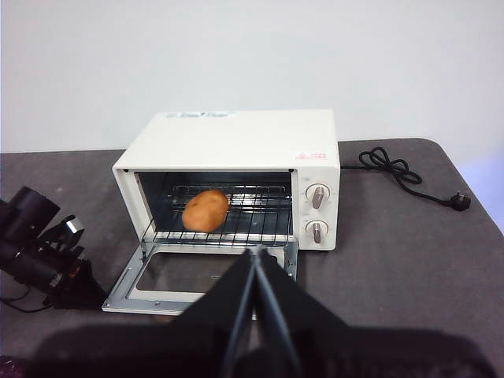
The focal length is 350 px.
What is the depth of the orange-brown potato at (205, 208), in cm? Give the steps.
True size ~ 7.6 cm
Edge pixels: (198, 231), (212, 190)
Size in the image = sqrt((212 - 198)**2 + (231 - 190)**2) = 43 px
Depth = focal length * true size / size in the image = 350 * 7.6 / 43 = 61.9 cm
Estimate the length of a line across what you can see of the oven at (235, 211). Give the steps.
True size ~ 35.8 cm
Edge pixels: (130, 214), (336, 210)
Size in the image = sqrt((336 - 130)**2 + (214 - 210)**2) = 206 px
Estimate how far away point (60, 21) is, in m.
0.849
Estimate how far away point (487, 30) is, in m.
0.816
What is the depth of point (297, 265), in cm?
63.9
